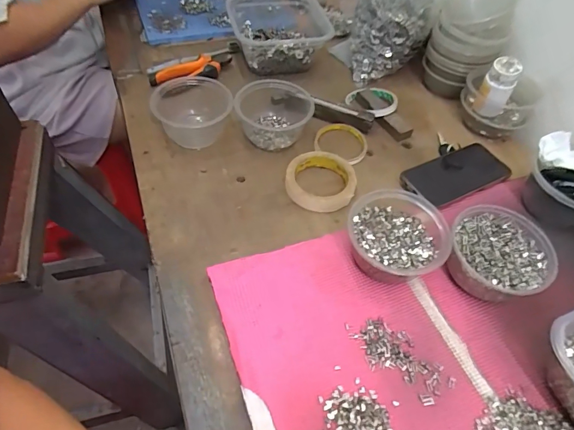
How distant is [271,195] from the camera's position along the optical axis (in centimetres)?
54.7

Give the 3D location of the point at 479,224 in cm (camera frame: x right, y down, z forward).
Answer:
(23.0, 1.1, 47.7)

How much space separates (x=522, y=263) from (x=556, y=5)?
0.406 meters

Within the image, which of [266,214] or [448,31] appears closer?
[266,214]

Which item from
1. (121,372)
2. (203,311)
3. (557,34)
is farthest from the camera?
(121,372)

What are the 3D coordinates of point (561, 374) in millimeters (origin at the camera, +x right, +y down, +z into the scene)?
(264, 154, 384)

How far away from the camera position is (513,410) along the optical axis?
39.2 centimetres

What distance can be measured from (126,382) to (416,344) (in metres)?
0.595

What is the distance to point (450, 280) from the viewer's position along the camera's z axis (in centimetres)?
47.8

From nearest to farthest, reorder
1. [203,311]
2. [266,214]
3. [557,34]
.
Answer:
[203,311]
[266,214]
[557,34]

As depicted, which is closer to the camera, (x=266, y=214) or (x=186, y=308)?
(x=186, y=308)

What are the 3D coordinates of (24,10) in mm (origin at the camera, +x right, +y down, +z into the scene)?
(-476, -372, 724)

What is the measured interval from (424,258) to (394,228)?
0.173 feet

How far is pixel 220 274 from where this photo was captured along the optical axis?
464 millimetres

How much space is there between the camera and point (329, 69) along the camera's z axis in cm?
76.9

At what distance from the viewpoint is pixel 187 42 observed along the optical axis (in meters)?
0.767

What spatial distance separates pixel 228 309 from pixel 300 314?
80mm

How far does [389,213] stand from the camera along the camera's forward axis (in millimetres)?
492

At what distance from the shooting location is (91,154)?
96.3 centimetres

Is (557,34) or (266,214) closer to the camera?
(266,214)

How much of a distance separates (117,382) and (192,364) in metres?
0.453

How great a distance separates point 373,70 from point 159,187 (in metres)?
0.432

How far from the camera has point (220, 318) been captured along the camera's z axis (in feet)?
1.453
